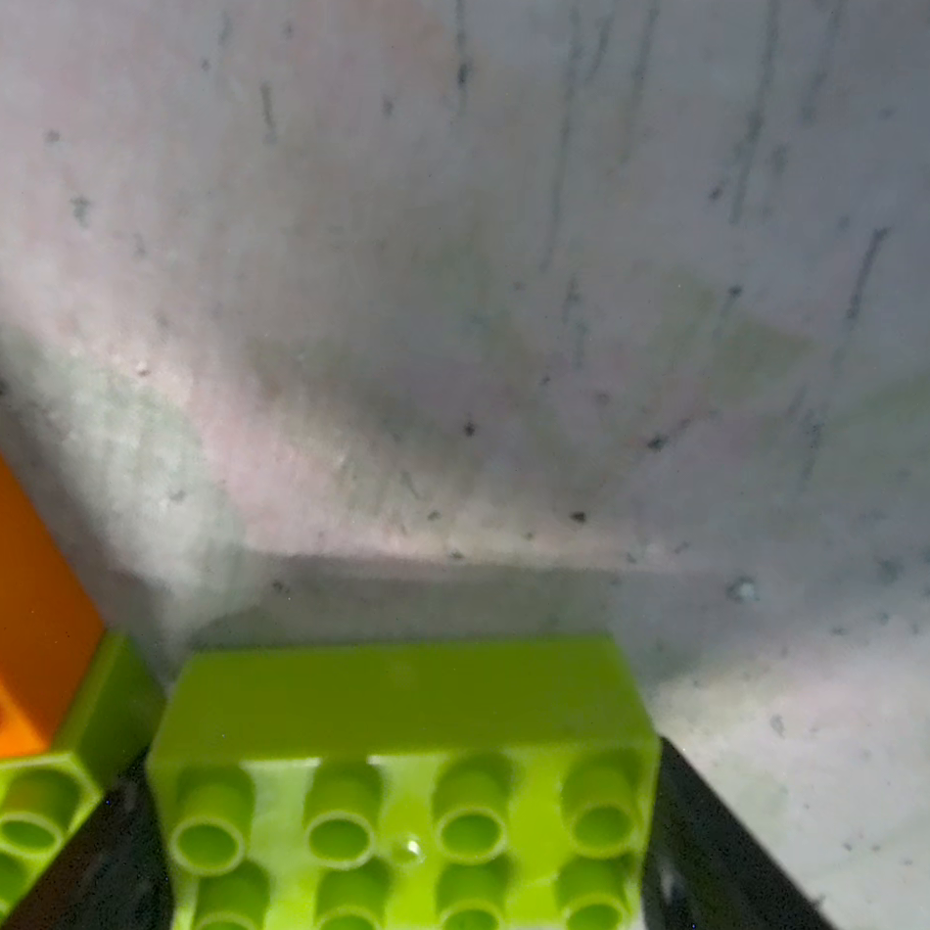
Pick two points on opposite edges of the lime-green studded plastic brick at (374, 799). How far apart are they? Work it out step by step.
Real span ≈ 6.0 cm
Opposite edges: (159, 808), (654, 789)
Span in pixels = √((654 - 159)² + (808 - 789)²) = 495 px
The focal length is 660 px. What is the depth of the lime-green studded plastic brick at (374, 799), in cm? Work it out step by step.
Depth = focal length · real span / span in pixels = 660 · 6.0 / 495 = 8.0 cm
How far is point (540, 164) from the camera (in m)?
0.07
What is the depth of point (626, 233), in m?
0.07
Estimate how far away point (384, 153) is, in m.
0.07
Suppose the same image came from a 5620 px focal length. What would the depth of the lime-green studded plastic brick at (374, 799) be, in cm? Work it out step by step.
Depth = focal length · real span / span in pixels = 5620 · 6.0 / 495 = 68.1 cm
